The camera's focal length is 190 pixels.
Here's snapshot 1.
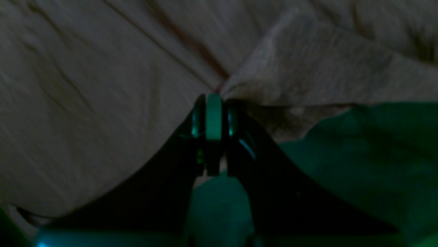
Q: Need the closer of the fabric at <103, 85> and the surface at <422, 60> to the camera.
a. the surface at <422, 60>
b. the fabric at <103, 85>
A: a. the surface at <422, 60>
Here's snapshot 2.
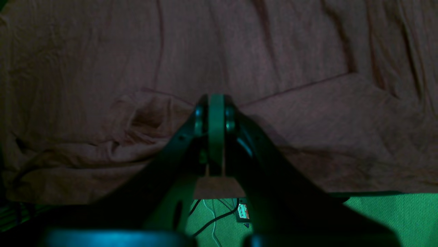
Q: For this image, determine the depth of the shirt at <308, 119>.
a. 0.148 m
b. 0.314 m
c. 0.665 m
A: a. 0.148 m
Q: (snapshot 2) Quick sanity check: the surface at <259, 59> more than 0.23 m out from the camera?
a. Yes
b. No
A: b. No
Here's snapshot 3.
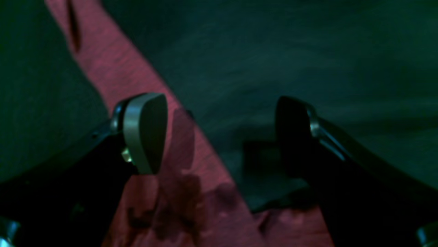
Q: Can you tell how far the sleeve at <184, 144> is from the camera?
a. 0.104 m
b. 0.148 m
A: b. 0.148 m
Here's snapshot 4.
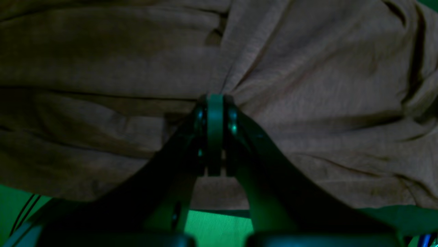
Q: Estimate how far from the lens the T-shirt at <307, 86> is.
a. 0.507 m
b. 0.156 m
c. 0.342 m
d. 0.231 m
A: b. 0.156 m
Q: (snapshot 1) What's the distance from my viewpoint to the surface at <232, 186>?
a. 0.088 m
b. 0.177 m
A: b. 0.177 m
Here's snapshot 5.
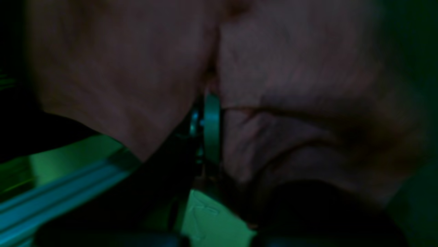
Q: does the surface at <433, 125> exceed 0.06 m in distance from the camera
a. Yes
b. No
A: a. Yes
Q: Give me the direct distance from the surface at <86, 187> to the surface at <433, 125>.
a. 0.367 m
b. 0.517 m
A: a. 0.367 m
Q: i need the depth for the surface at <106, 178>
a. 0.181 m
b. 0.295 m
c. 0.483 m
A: b. 0.295 m
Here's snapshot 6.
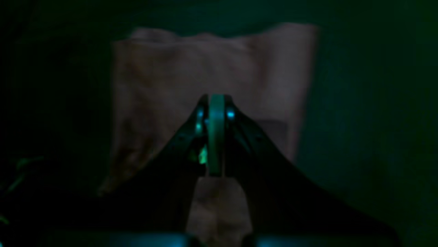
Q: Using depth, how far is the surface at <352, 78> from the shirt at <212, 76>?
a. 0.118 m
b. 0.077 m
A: a. 0.118 m
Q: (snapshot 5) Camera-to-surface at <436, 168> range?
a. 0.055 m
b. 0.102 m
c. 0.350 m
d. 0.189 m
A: b. 0.102 m
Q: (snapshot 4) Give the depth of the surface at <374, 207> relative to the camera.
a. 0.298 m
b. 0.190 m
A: b. 0.190 m
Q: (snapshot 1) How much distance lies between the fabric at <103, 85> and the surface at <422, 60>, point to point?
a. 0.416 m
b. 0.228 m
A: b. 0.228 m
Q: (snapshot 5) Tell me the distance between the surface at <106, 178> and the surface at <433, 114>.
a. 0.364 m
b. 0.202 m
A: a. 0.364 m
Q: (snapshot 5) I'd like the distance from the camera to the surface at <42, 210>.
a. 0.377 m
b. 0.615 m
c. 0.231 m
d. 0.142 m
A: c. 0.231 m
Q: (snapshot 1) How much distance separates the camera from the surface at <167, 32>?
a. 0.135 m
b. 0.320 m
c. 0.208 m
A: a. 0.135 m
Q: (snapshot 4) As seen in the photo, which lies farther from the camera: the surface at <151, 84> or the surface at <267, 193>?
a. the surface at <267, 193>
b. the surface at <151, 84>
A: b. the surface at <151, 84>
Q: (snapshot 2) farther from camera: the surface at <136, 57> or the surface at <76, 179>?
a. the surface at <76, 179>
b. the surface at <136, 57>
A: a. the surface at <76, 179>
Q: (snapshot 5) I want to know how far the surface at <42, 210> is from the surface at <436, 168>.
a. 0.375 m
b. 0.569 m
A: a. 0.375 m
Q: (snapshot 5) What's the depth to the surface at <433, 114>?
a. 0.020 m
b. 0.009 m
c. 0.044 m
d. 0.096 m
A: d. 0.096 m
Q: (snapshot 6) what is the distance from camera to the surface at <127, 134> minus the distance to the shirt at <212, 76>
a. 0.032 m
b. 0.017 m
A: a. 0.032 m
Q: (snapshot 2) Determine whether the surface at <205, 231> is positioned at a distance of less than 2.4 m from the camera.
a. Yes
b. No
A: a. Yes
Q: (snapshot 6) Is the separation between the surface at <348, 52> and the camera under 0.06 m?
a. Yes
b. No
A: b. No
